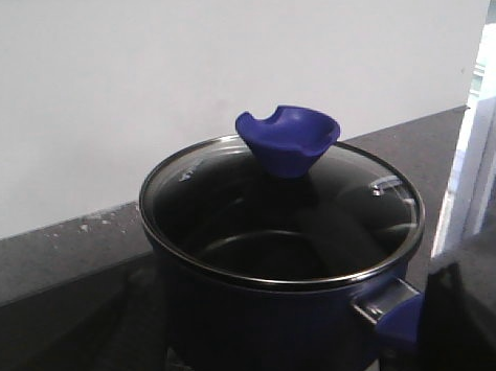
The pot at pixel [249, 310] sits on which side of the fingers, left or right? left
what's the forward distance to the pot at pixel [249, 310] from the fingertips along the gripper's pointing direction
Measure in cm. 11.3
